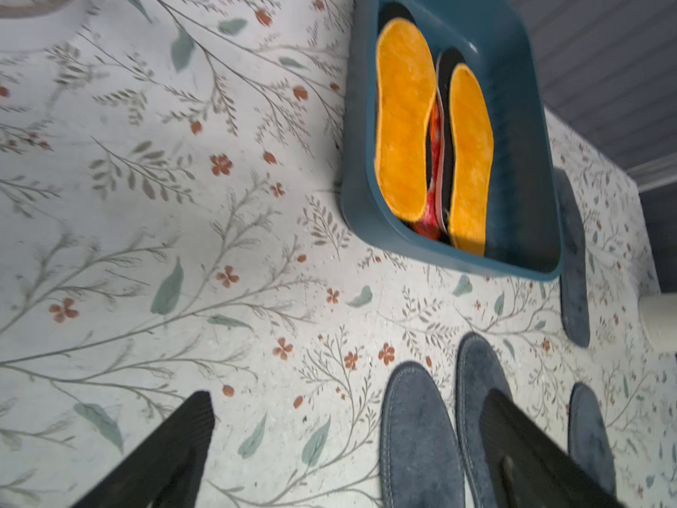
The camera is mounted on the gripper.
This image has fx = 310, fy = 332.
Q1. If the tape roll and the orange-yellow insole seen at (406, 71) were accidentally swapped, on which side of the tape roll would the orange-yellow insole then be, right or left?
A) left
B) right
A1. A) left

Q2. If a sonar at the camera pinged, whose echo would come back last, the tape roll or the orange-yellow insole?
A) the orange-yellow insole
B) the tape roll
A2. A) the orange-yellow insole

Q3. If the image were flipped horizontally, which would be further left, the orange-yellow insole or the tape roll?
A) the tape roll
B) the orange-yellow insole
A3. B) the orange-yellow insole

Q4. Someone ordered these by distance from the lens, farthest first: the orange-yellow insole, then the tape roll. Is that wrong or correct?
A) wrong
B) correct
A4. B) correct

